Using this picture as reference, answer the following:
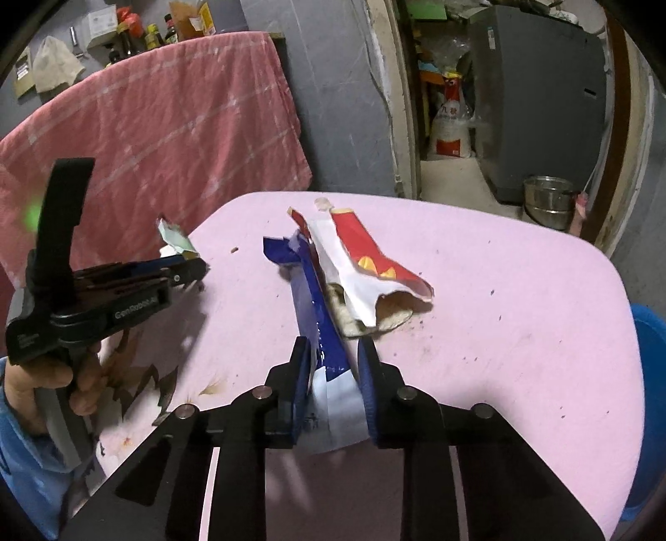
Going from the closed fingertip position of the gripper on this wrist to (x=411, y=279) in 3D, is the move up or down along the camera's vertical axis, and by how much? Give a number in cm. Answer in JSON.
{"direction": "up", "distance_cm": 3.6}

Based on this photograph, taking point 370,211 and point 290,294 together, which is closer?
point 290,294

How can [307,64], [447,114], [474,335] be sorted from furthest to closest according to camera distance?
[447,114] → [307,64] → [474,335]

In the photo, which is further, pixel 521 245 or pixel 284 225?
pixel 284 225

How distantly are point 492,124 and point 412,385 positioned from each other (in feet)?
3.759

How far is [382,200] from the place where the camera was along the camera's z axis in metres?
0.229

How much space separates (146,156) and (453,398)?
37.6 cm

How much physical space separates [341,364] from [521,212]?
1.127 metres

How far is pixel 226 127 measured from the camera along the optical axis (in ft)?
1.088

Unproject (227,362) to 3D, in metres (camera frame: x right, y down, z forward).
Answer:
(-0.066, 0.054, 0.147)

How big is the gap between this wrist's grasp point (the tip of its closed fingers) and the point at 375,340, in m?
0.026

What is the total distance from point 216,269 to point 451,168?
1.341 meters

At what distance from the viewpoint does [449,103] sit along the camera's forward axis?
3.439 ft

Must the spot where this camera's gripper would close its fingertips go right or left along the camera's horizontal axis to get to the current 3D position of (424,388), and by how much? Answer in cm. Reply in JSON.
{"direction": "right", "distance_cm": 4.6}

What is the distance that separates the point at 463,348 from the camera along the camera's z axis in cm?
12.3

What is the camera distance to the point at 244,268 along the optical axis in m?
0.206

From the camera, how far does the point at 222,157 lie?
342mm

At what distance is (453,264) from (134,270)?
249 millimetres

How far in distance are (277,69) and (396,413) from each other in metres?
0.598

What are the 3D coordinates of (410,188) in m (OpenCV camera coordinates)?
(0.221, -0.246, 0.656)

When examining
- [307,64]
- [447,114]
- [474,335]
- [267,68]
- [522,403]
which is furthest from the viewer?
[447,114]

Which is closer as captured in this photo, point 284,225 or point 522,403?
point 522,403

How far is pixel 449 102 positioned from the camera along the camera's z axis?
1045 mm

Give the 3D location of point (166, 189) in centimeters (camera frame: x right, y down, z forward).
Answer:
(-21.2, -11.3, 26.7)

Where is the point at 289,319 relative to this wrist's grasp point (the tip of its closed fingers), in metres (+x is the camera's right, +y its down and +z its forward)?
(-0.028, -0.009, 0.032)

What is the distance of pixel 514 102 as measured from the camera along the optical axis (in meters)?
0.554

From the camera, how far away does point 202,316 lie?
0.178 metres
